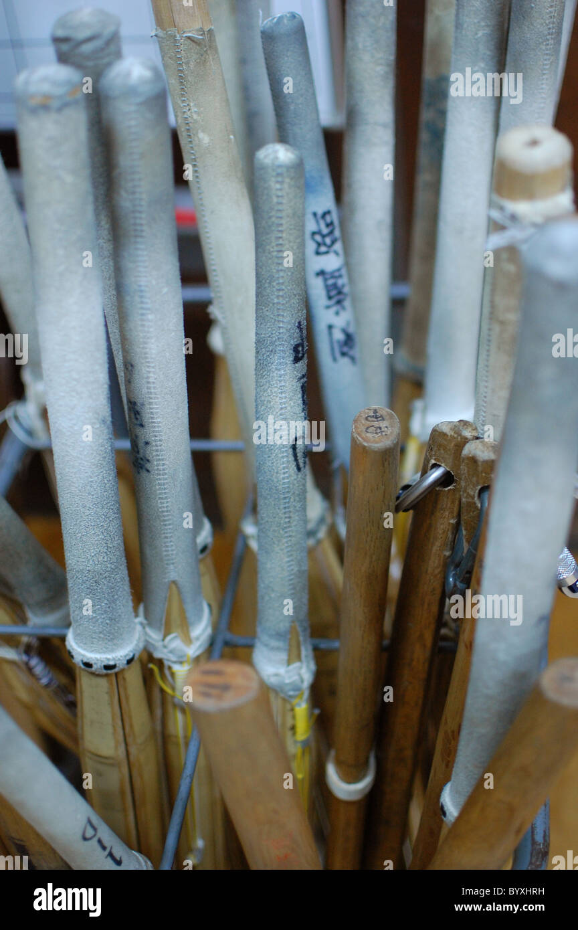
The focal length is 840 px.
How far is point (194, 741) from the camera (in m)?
0.566
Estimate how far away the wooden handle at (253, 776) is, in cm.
41.5
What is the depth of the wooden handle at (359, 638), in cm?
55.2
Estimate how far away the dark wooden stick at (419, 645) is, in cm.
58.8
